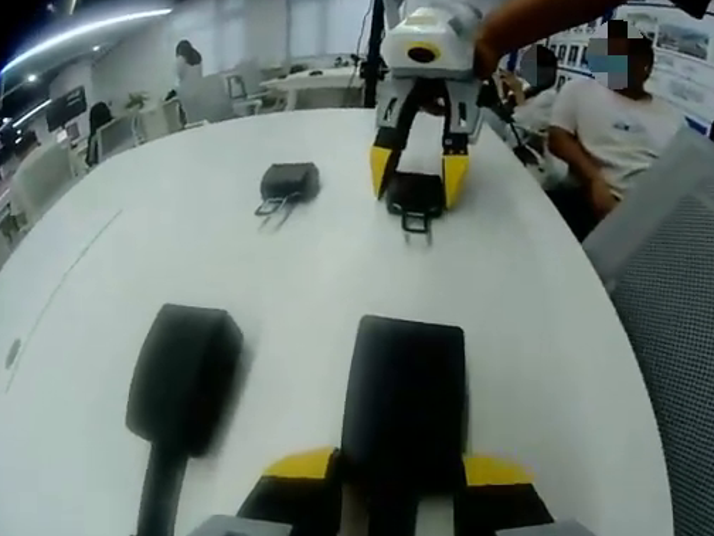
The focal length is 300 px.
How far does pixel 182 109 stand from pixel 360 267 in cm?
268.3

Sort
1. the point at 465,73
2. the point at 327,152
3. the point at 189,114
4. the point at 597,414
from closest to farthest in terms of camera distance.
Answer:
the point at 597,414 → the point at 465,73 → the point at 327,152 → the point at 189,114

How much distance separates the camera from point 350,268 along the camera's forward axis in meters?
0.208

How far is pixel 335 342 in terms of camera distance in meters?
0.161

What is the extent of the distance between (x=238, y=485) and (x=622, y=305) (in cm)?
30.5

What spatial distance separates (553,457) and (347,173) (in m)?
0.327

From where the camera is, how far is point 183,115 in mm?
1977

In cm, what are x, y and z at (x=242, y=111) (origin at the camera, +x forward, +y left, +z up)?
(224.6, 101.7, 139.3)

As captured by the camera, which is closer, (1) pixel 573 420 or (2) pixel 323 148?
(1) pixel 573 420

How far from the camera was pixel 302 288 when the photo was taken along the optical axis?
0.640 feet

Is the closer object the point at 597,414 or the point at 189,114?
the point at 597,414

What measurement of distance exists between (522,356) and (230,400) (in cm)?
16.4

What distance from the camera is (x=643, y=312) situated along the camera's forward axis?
0.157 m

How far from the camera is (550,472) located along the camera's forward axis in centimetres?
9.5

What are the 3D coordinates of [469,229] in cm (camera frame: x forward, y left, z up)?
(24.7, -9.7, 3.6)

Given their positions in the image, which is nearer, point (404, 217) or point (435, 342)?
point (435, 342)

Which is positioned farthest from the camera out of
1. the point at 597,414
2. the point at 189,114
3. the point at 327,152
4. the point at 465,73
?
the point at 189,114

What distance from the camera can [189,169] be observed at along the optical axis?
409mm

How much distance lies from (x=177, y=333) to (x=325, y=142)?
0.384 metres

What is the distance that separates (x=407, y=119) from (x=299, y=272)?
190 mm

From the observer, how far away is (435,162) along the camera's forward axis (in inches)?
14.56

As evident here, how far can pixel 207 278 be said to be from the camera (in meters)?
0.207

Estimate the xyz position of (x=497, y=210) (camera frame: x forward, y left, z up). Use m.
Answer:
(0.275, -0.139, 0.062)
